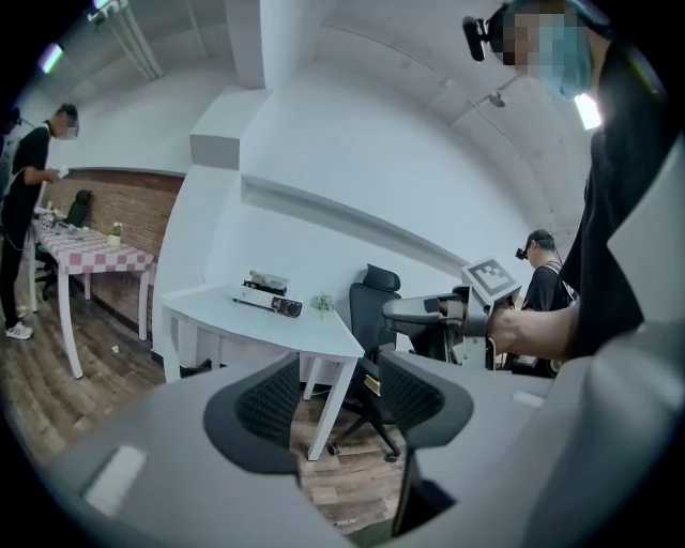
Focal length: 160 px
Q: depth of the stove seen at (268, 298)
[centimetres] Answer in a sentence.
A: The depth at the stove seen at (268, 298) is 67.2 centimetres.
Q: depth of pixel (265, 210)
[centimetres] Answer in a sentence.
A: The depth at pixel (265, 210) is 104.8 centimetres.
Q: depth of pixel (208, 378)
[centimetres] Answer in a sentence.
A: The depth at pixel (208, 378) is 5.8 centimetres.
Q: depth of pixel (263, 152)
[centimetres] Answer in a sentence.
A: The depth at pixel (263, 152) is 88.6 centimetres.
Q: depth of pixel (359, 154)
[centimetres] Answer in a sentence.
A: The depth at pixel (359, 154) is 104.6 centimetres.
